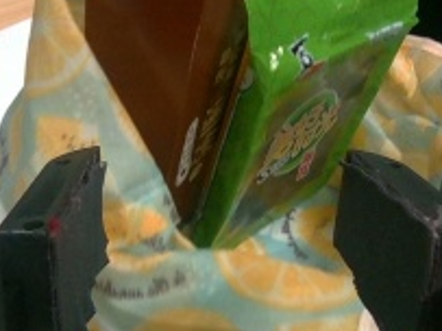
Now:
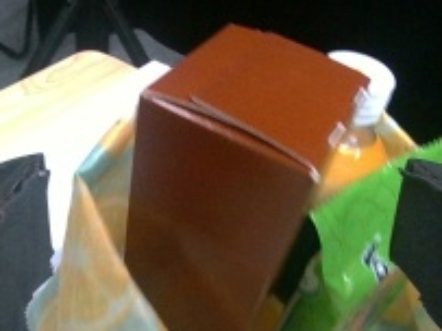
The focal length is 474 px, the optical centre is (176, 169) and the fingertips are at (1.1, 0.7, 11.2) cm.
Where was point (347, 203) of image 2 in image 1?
out of view
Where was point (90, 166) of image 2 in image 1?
out of view
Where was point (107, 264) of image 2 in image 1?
[65, 28]
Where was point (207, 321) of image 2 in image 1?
[152, 101]
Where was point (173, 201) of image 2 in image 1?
out of view
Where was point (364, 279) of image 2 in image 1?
[290, 63]
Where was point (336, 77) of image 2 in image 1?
out of view
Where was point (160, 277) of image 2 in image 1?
[112, 54]
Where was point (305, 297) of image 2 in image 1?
[243, 93]
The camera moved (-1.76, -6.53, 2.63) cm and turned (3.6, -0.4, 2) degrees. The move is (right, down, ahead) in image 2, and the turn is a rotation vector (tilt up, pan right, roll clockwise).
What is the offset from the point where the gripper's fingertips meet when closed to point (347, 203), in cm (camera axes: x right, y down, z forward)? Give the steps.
Match in image 1: out of view, so can't triangulate
Estimated depth ≈ 15.2 cm
Right of the camera = (x − centre x) × depth ÷ focal length = (347 − 176) × 15.2 ÷ 474 = 5.5 cm
Down from the camera = (y − centre y) × depth ÷ focal length = (203 − 169) × 15.2 ÷ 474 = 1.1 cm
From the fingertips = (right, down, depth) − fingertips = (5.5, 1.1, 15.2) − (1.1, 0.7, 11.2) = (4.4, 0.4, 4.0) cm
If I closed now, would that point be between the fingertips? no
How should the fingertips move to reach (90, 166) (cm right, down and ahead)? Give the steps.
Match in image 1: out of view, so can't triangulate
Estimated depth ≈ 15.8 cm
Right of the camera = (x − centre x) × depth ÷ focal length = (90 − 176) × 15.8 ÷ 474 = -2.9 cm
Down from the camera = (y − centre y) × depth ÷ focal length = (166 − 169) × 15.8 ÷ 474 = -0.1 cm
From the fingertips = (right, down, depth) − fingertips = (-2.9, -0.1, 15.8) − (1.1, 0.7, 11.2) = (-4.0, -0.8, 4.6) cm
If I closed now, would that point be between the fingertips? no
